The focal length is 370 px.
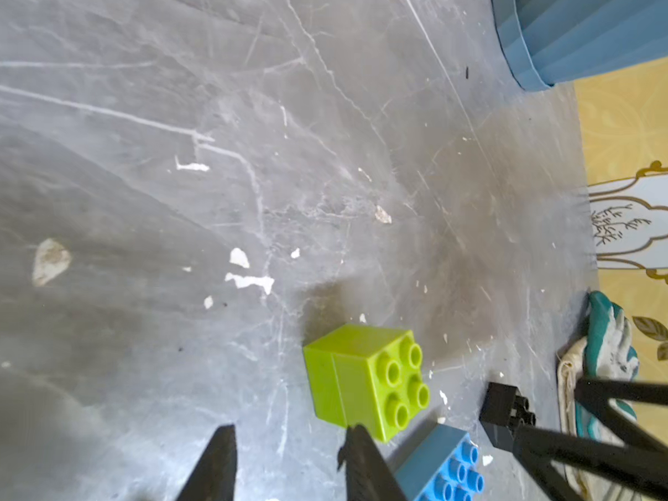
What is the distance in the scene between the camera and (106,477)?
0.108 meters

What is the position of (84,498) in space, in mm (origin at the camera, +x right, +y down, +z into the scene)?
(-74, 69, 103)

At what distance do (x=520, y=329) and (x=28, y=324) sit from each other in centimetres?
36.4

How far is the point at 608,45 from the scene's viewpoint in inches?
14.10

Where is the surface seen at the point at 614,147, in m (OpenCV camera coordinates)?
(0.420, -0.149, 0.622)

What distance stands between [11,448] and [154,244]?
66mm

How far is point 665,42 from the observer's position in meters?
0.343

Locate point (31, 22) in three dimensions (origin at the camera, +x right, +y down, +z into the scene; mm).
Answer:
(-93, -66, 100)

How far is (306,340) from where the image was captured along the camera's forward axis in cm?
17.2

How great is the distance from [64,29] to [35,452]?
0.396 feet

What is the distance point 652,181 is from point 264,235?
25.94 inches

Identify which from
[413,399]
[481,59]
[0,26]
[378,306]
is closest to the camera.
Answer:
[0,26]

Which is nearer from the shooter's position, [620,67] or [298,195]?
[298,195]

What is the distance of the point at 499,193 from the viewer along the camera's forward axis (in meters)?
0.350

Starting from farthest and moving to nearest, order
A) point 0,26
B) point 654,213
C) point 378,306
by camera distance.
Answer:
point 654,213, point 378,306, point 0,26

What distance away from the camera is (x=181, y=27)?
0.137m

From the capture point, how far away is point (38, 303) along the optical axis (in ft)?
0.320

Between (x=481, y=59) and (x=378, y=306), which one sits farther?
(x=481, y=59)

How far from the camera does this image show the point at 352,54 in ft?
0.705

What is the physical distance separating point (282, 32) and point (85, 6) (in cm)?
9.0

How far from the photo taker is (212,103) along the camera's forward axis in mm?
145

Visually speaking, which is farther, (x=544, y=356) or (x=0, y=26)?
(x=544, y=356)

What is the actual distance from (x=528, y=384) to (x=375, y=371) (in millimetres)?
271
